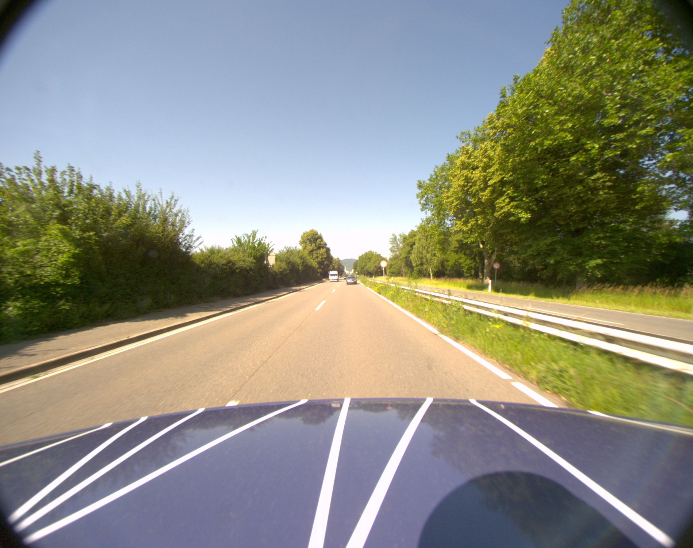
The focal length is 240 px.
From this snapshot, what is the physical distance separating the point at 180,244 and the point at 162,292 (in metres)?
2.66

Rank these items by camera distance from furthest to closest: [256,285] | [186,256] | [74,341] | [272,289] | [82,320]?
[272,289], [256,285], [186,256], [82,320], [74,341]

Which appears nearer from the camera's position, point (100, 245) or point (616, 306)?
point (100, 245)

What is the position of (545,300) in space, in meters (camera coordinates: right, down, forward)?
(14.04, 1.70, 17.26)

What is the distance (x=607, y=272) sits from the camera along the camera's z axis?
49.5ft

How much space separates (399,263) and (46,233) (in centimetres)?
6703

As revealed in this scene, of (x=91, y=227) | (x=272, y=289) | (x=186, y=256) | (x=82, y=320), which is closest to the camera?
(x=82, y=320)

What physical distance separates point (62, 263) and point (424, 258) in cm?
4720

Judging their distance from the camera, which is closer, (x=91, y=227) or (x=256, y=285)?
(x=91, y=227)

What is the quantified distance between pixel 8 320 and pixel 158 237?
5.77 metres

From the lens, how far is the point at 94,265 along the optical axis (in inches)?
315

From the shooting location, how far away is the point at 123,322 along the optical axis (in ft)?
27.5

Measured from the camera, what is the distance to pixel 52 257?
6.88 m

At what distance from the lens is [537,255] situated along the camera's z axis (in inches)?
651

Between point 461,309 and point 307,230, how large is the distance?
71950 mm

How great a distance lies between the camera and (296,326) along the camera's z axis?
321 inches

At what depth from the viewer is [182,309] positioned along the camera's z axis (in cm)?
1170

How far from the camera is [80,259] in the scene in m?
7.45

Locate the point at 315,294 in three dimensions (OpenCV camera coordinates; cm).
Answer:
(-287, 156, 2131)

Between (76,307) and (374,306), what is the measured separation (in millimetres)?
11138

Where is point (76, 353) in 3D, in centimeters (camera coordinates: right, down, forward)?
(-601, 169, 540)

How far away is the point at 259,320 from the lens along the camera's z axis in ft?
31.4

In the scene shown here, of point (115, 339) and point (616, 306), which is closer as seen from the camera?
point (115, 339)
